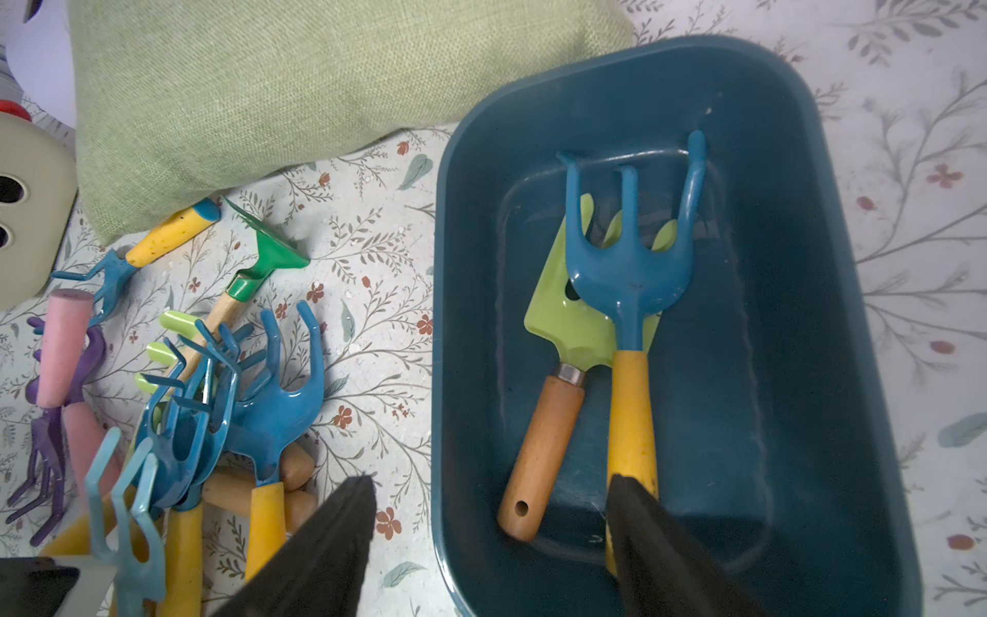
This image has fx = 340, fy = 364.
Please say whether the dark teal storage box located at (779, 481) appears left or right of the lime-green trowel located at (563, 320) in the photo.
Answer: Right
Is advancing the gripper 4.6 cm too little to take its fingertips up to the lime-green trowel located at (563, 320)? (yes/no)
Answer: Yes
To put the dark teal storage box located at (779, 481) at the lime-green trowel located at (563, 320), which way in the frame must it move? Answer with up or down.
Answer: Up
